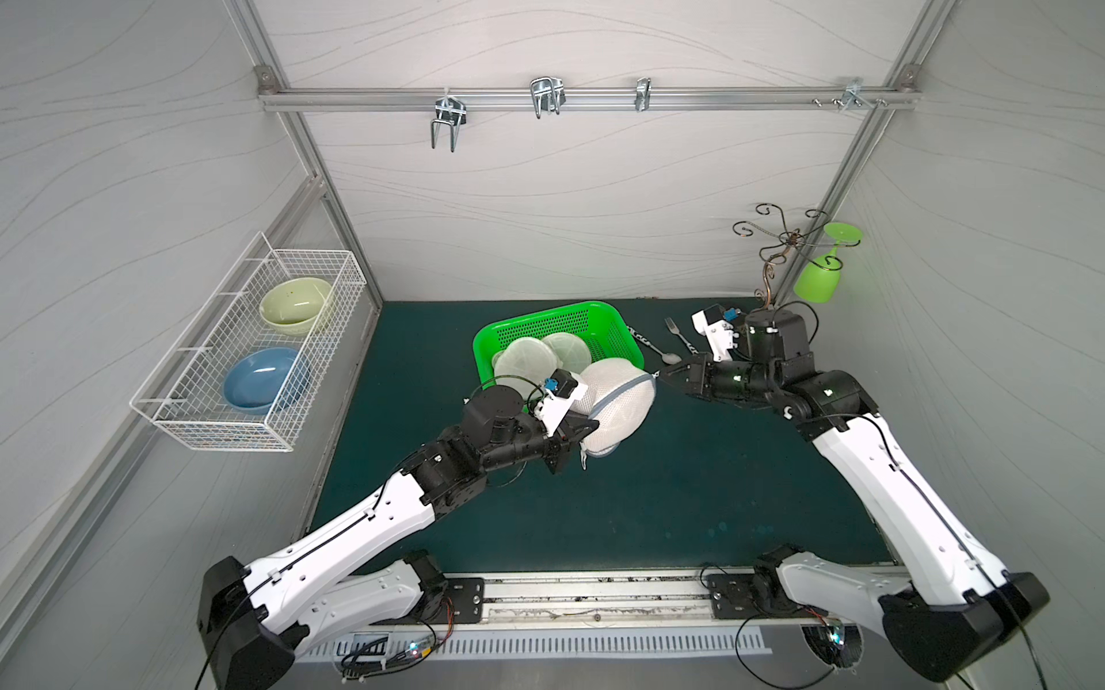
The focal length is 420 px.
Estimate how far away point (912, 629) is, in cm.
42.1
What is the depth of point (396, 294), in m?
1.234
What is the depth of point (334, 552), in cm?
44.0
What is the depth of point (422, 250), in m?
1.138
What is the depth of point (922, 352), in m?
0.782
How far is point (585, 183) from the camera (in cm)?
97.3
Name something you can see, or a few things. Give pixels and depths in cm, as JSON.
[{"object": "blue ceramic bowl", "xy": [251, 383], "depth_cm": 65.8}, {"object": "green plastic wine glass", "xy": [819, 280], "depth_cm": 97.2}, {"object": "aluminium base rail", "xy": [442, 601], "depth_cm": 74.3}]
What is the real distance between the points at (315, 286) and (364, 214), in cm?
40.0
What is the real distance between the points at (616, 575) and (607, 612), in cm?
6.2
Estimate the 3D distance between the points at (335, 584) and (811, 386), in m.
0.574
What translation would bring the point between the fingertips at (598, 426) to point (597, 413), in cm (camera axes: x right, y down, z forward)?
-0.3, -2.4, -1.7
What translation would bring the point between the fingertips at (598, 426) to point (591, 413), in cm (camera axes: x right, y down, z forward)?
-1.2, -2.5, -1.5
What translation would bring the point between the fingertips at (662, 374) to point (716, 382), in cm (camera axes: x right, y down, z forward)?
5.6, 0.3, -9.6
